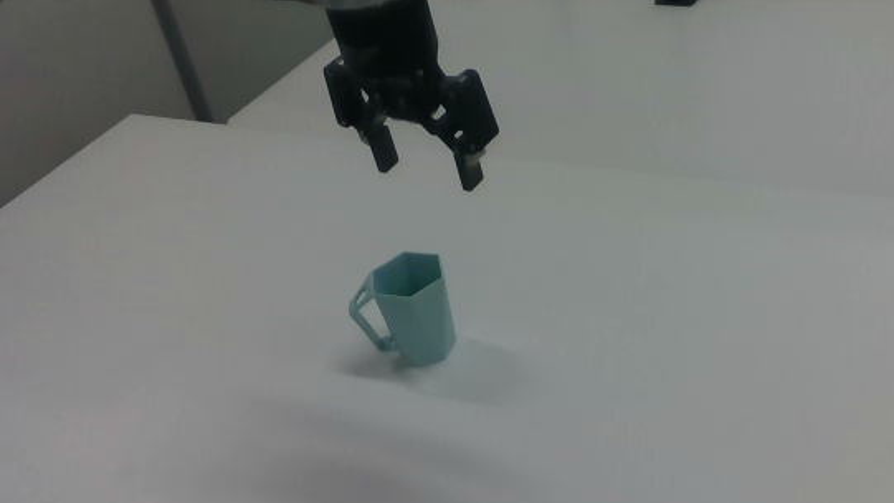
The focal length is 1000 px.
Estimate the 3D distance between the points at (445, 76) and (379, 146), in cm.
12.0
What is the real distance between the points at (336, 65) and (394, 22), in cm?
10.5
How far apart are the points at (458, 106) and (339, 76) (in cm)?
12.1
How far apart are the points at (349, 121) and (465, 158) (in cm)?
11.5
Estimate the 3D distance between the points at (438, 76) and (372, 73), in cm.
5.0
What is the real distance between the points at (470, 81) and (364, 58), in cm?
8.0
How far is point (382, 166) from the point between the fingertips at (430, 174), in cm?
4.5
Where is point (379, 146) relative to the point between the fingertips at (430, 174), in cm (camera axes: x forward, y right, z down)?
0.6, -4.4, -2.4
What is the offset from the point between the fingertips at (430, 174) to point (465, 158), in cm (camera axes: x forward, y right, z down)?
-4.9, 3.2, -1.1
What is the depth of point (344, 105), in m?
0.828
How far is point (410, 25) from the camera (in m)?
0.733
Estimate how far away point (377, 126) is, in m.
0.841
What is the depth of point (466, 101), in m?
0.749
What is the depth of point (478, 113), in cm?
76.0
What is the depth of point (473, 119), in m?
0.756
